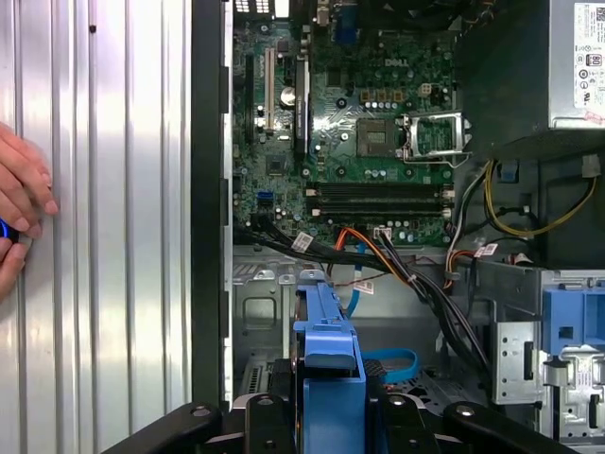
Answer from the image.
The distance between the lens and the spot at pixel (58, 233) is 0.418m.
The spot at pixel (464, 37) lies at roughly 0.407m from the camera.
Straight-line distance, the spot at pixel (273, 308) to the spot at pixel (58, 233): 0.258m.
From where the picture was taken, the spot at pixel (462, 51) is about 0.412m away.
Looking through the camera, the spot at pixel (214, 197) is about 0.251m away.
From the look of it, the spot at pixel (386, 243) is 0.376m from the camera.
